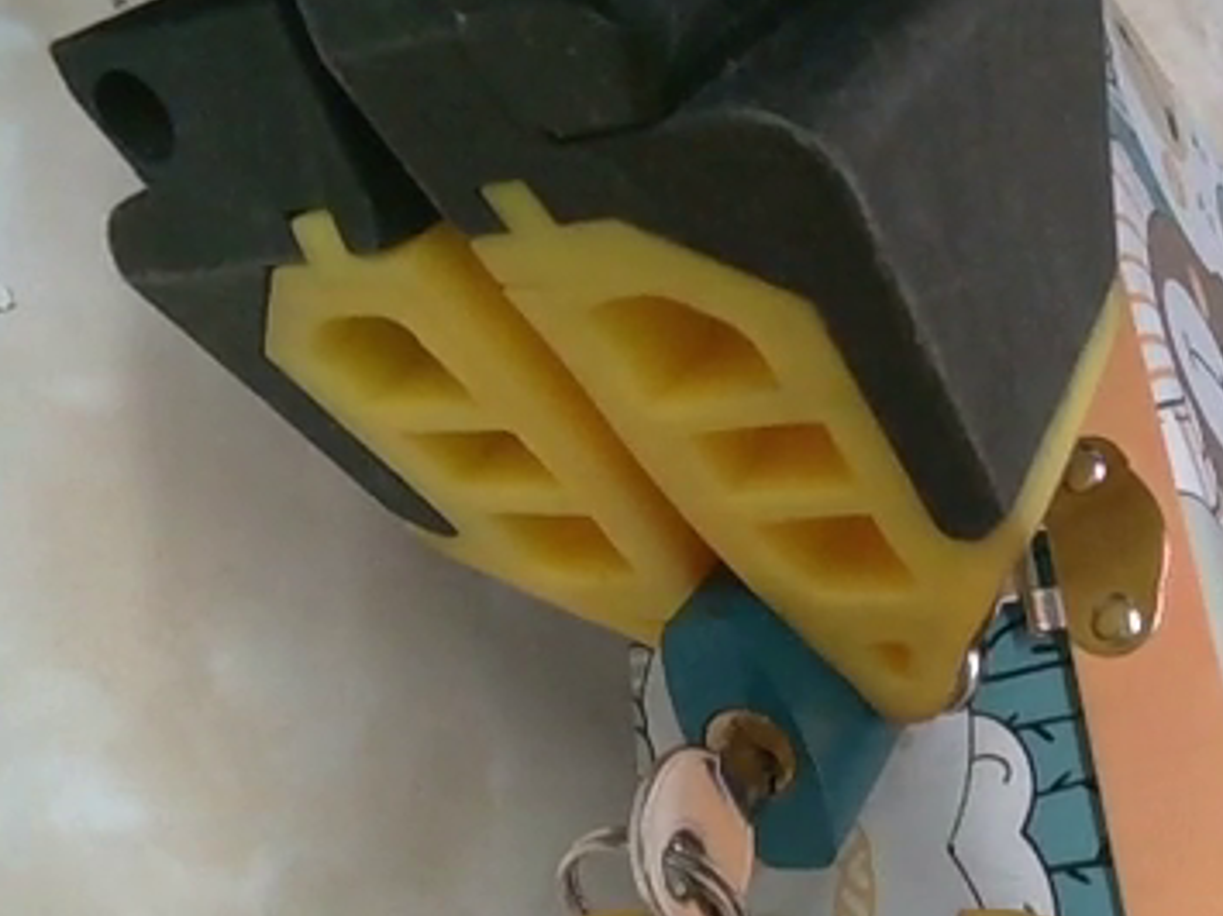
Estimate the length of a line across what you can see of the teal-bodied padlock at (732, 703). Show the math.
True size: about 2.3 cm
Endpoints: (662, 637), (855, 819)
Size in pixels = sqrt((855 - 662)^2 + (819 - 637)^2) = 265 px
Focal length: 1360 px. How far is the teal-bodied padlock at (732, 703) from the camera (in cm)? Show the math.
Depth = focal length * true size / size in pixels = 1360 * 2.3 / 265 = 11.8 cm
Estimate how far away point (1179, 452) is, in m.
0.14
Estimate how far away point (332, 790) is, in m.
0.18
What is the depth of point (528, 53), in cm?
6.6
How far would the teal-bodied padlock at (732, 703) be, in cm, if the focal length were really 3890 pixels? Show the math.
Depth = focal length * true size / size in pixels = 3890 * 2.3 / 265 = 33.8 cm
